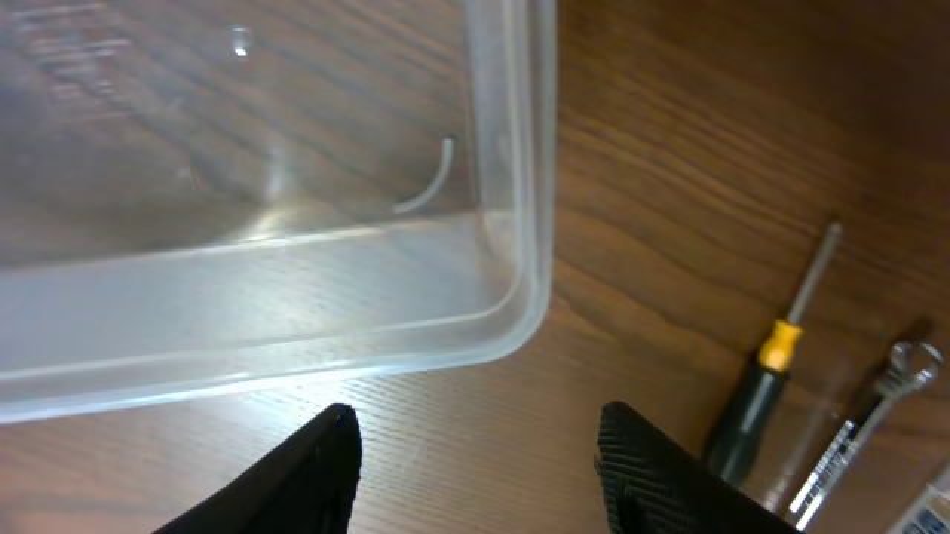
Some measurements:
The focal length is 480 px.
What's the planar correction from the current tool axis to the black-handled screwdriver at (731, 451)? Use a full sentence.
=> You point straight at the black-handled screwdriver at (731, 451) after moving 0.131 m to the right and 0.116 m down.
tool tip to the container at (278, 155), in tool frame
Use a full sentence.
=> From the current fingertip position, the container at (278, 155) is reached by moving 0.081 m to the left, 0.030 m up and 0.128 m forward.
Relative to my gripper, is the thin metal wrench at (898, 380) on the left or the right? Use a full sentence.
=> In the photo, the thin metal wrench at (898, 380) is found to the right of the gripper.
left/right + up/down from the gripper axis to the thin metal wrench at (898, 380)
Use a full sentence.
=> In the gripper's own frame, pointing the fingers straight at the thin metal wrench at (898, 380) calls for a shift of 0.224 m to the right and 0.088 m down.
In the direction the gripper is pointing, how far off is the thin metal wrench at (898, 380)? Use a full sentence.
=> Along the gripper's pointing direction, the thin metal wrench at (898, 380) lies ahead of the fingertips by 0.133 m.
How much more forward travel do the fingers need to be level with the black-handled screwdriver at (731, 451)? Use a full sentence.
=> The remaining forward travel before the fingers are even with the black-handled screwdriver at (731, 451) is 0.110 m.
